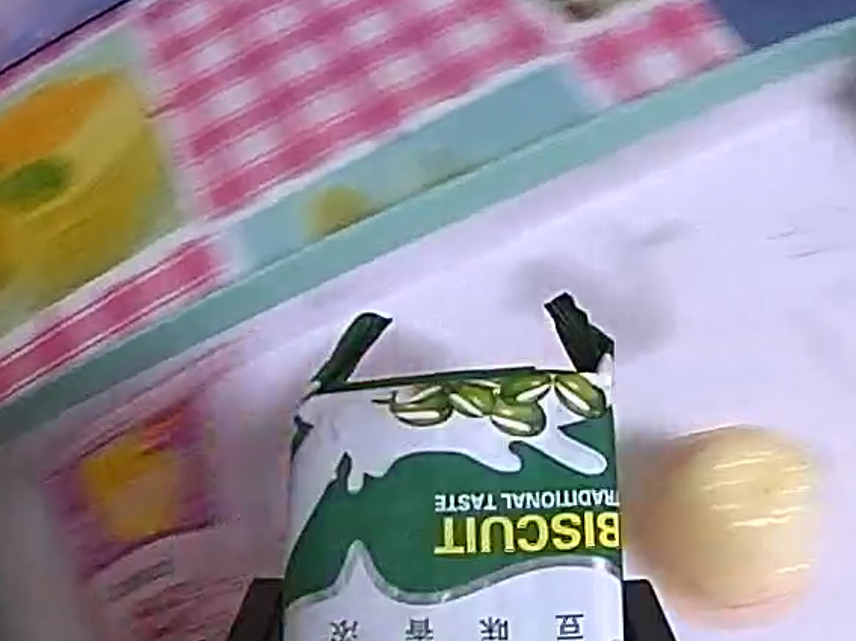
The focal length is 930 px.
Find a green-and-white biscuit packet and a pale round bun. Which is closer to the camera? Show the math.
Green-and-white biscuit packet: pixel (455, 625), depth ≈ 10.1 cm
Pale round bun: pixel (729, 527), depth ≈ 17.7 cm
Comparison: 10.1 < 17.7
Closer to the camera: green-and-white biscuit packet
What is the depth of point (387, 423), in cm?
10.9
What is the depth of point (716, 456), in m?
0.180
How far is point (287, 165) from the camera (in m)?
0.284
